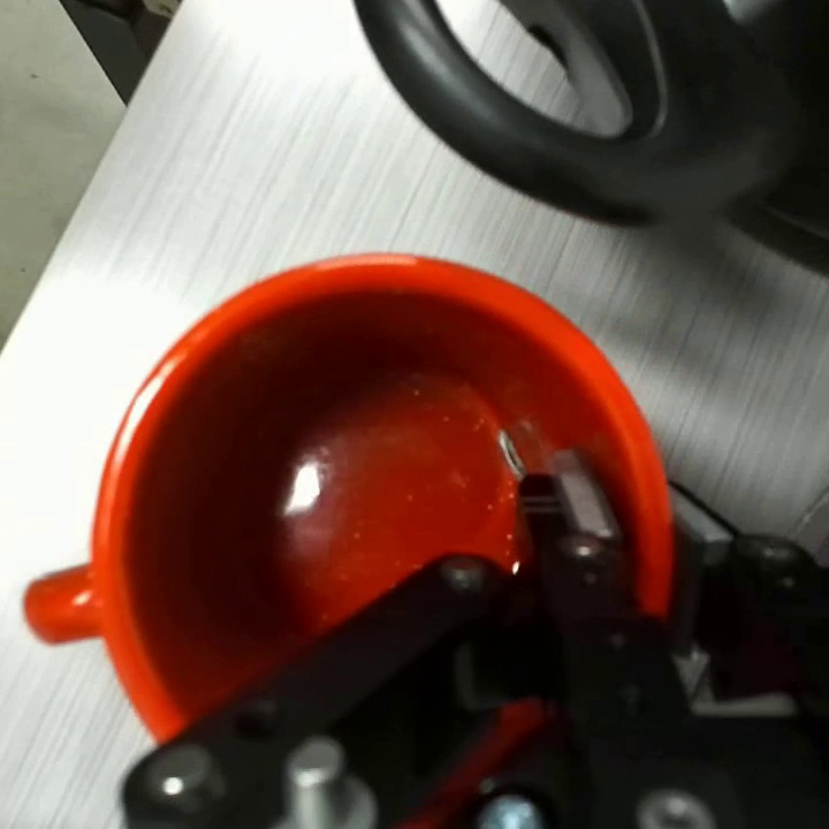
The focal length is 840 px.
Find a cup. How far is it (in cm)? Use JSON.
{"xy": [385, 459], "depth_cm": 20.7}
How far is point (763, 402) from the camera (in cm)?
23.0
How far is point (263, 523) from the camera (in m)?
0.201
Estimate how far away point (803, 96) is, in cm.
16.1
